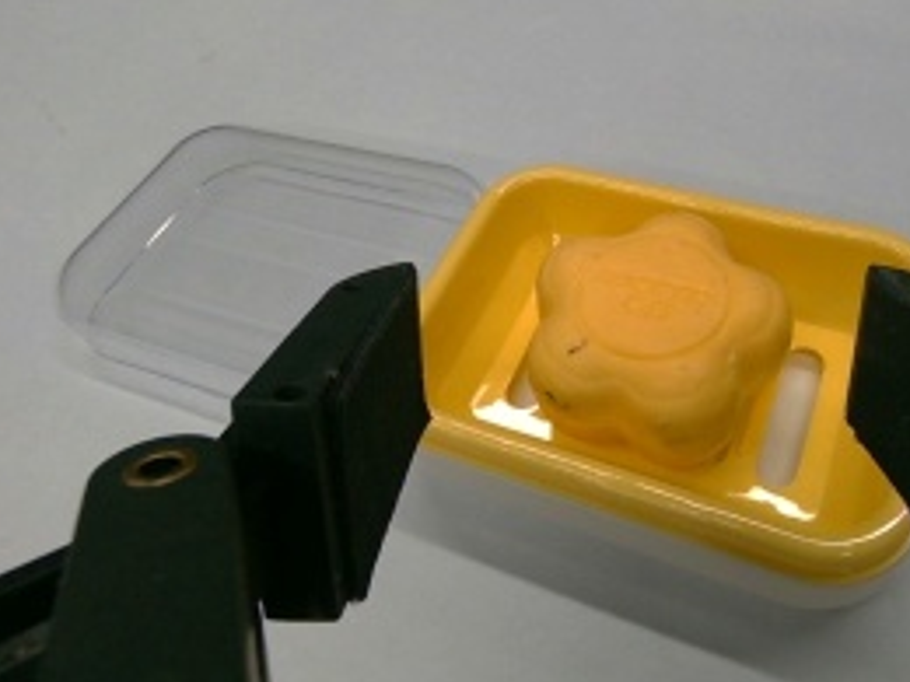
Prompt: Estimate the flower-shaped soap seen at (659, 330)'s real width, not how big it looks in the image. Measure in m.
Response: 0.060 m.

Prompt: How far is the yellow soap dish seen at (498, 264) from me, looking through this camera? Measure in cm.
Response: 22.4 cm.

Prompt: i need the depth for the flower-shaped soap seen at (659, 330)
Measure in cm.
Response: 17.4 cm.

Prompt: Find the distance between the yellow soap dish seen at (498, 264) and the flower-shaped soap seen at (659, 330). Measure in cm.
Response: 6.7 cm.

